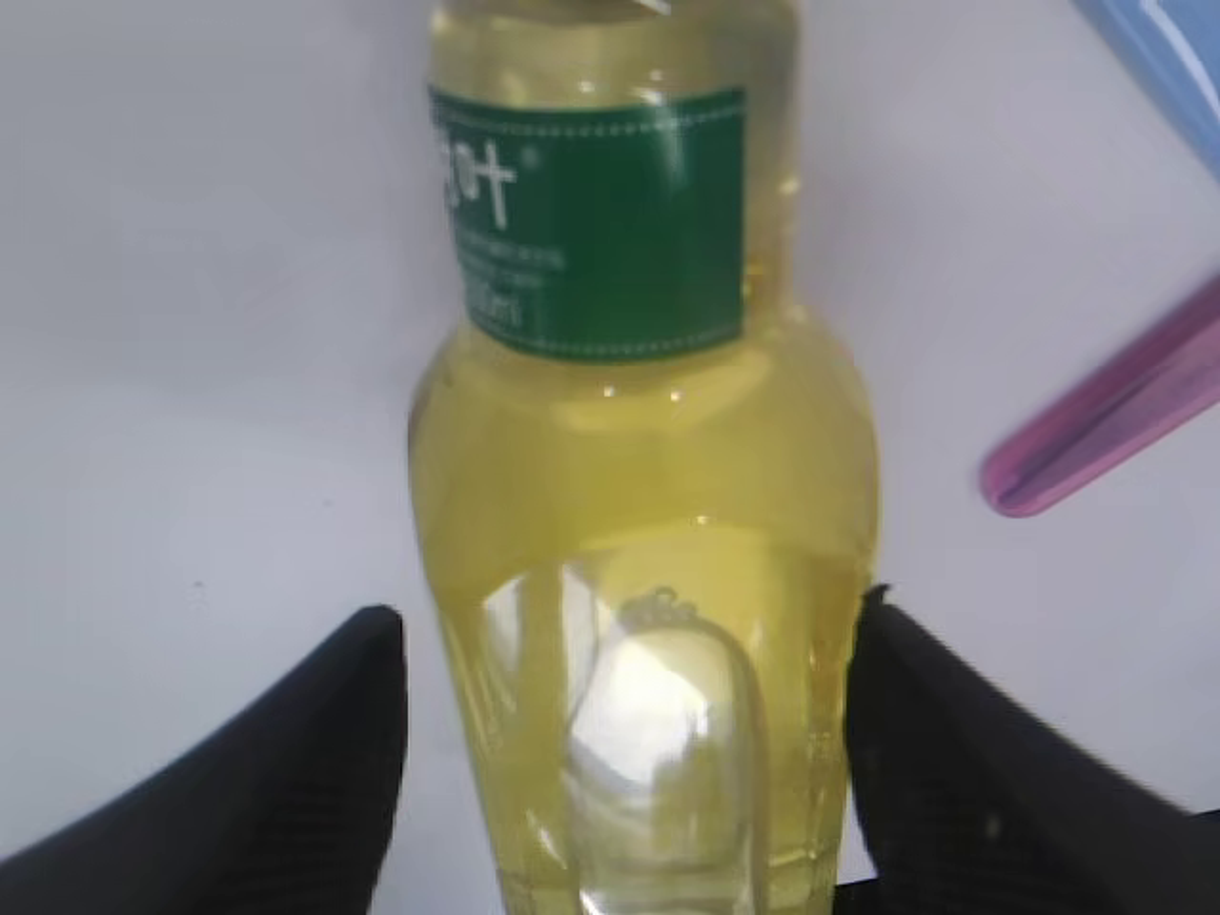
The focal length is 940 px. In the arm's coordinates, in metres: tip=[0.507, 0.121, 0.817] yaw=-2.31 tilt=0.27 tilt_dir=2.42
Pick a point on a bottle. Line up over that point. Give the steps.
Bottle: pixel (641, 437)
Spot straight below the gripper: (628, 673)
Gap right in the image ≈ 0.000 m
Gap up in the image ≈ 0.034 m
Image right, in the arm's axes = (cos(yaw), sin(yaw)) = (cos(-2.31), sin(-2.31)) = (-0.674, -0.739)
Image up, in the arm's axes = (-sin(yaw), cos(yaw)) = (0.739, -0.674)
Move = gap right × image right + gap up × image up = 0.000 × (-0.674, -0.739) + 0.034 × (0.739, -0.674) = (0.025, -0.023) m
Goal = tip + move = (0.507, 0.121) + (0.025, -0.023) = (0.532, 0.098) m
Length of the move = √(0.025² + (-0.023)²) = 0.034 m
Lined up already (within 0.02 m)? 0.034 ≥ 0.02, so no
